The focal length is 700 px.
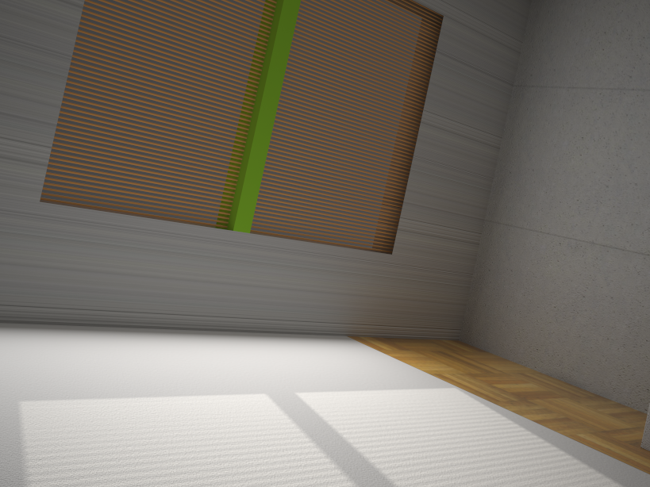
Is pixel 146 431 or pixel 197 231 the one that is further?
pixel 197 231

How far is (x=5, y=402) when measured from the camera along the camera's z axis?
2.72 metres

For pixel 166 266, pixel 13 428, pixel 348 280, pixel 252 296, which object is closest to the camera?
pixel 13 428

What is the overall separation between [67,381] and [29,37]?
1.75 meters

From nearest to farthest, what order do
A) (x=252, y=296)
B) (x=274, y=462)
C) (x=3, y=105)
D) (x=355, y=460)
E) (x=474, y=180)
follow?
(x=274, y=462) < (x=355, y=460) < (x=3, y=105) < (x=252, y=296) < (x=474, y=180)

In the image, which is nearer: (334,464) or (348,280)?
(334,464)

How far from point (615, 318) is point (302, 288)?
234 centimetres

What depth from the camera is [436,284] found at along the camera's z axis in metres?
6.02

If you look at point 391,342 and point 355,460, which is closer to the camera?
point 355,460

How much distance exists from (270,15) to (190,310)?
2.00 meters

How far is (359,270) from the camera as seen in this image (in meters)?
5.38

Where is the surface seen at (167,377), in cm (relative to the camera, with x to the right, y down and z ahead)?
(-76, 65, 346)

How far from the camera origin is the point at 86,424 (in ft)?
8.85

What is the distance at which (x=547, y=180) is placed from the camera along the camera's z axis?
5.85 meters

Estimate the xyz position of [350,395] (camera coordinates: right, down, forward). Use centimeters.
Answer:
(14, 81, 389)

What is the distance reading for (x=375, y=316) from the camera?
5595 millimetres

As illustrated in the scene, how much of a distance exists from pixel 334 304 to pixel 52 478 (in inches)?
126

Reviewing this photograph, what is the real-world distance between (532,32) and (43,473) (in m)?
5.36

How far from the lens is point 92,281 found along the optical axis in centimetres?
400

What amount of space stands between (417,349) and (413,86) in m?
2.11

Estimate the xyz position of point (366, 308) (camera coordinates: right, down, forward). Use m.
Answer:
(0.32, 0.49, 5.51)

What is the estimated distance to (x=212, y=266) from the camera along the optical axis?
4.51 metres

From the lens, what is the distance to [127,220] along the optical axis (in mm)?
4061
